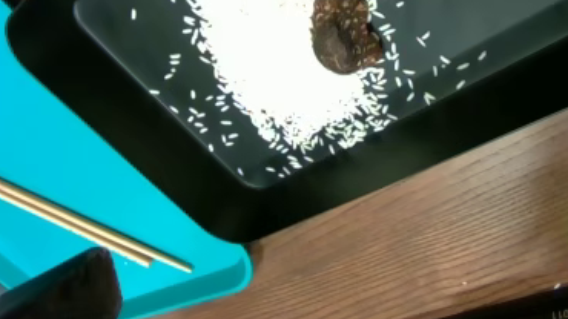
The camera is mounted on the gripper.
What's the depth to the black tray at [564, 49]?
=> ~0.238 m
Looking down from my wrist, is the black tray off to my left? Write 1 for yes and 0 for no.
=> 0
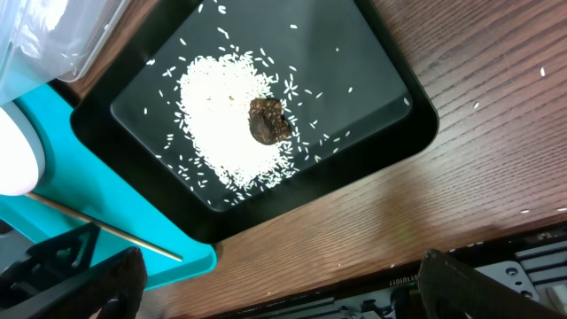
What's the depth to the black tray at [400, 124]?
=> ~0.236 m
Looking down from my wrist, is the black tray at [400, 124] off to my left? Write 1 for yes and 0 for no.
=> 0
